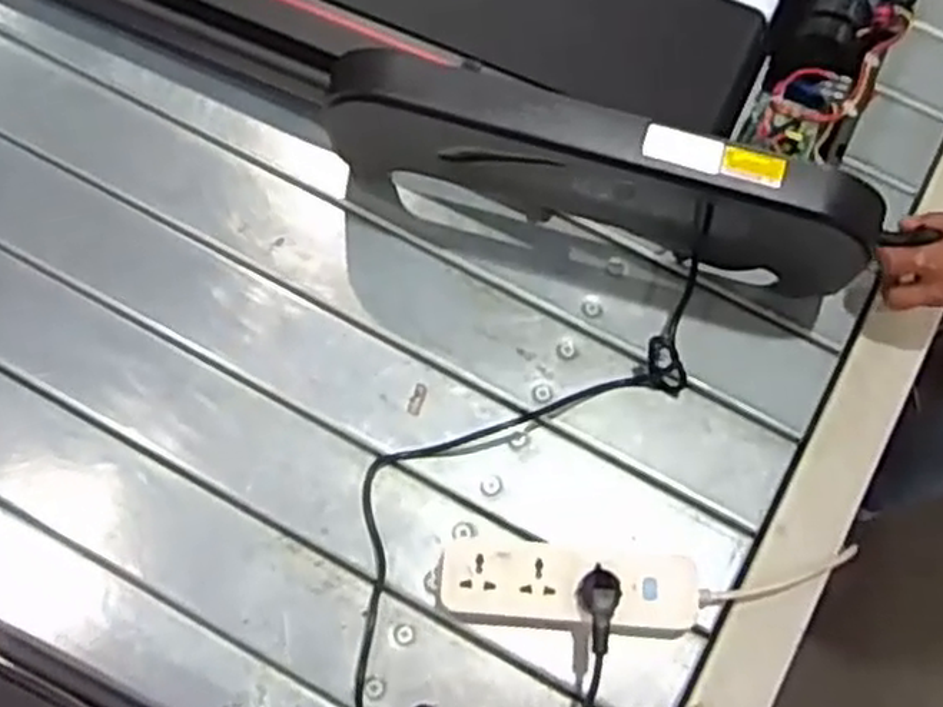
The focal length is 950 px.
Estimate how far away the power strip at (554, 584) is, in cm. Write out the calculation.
Endpoints: (436, 575), (699, 601)
Physical size ≈ 22.1 cm
Size in pixels = √((699 - 436)² + (601 - 575)²) = 264 px
Depth = focal length × physical size / size in pixels = 950 × 22.1 / 264 = 79.5 cm
